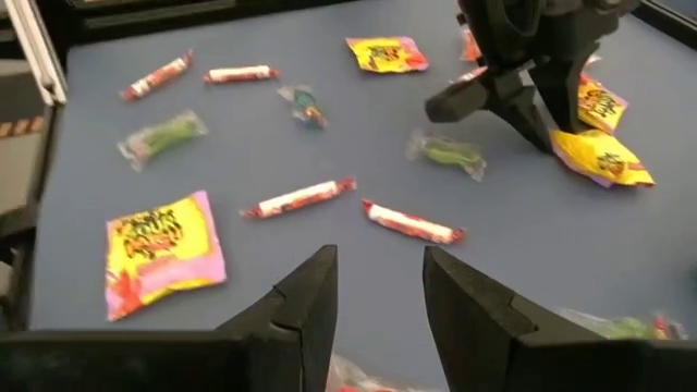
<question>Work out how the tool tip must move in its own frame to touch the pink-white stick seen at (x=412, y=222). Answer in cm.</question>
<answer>Right 3.5 cm, down 5.5 cm, forward 14.6 cm.</answer>
